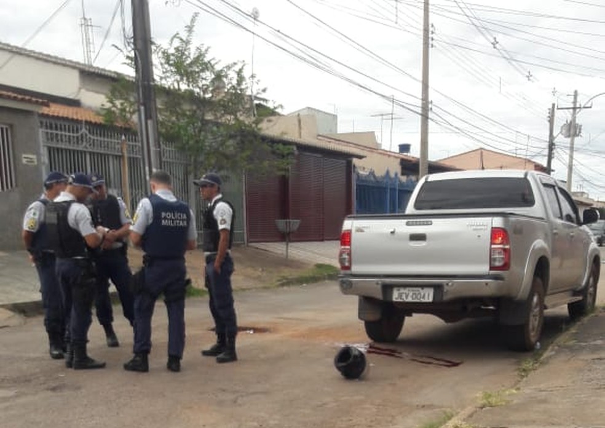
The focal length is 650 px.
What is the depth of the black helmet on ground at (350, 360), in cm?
561.3
